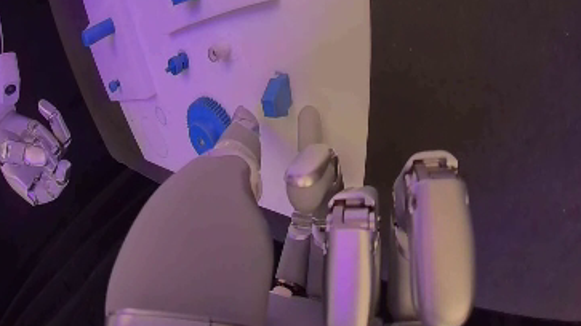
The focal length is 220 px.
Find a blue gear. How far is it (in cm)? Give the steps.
Position in the image: (207, 119)
Endpoints: (190, 139), (218, 104)
Span in pixels = sqrt((218 - 190)^2 + (139 - 104)^2) = 45 px
Physical span: about 4.4 cm
Distance from the camera = focal length * physical span / span in pixels = 220 * 4.4 / 45 = 21.5 cm
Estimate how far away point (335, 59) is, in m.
0.126
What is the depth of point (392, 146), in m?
0.139
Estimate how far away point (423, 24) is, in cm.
8.9
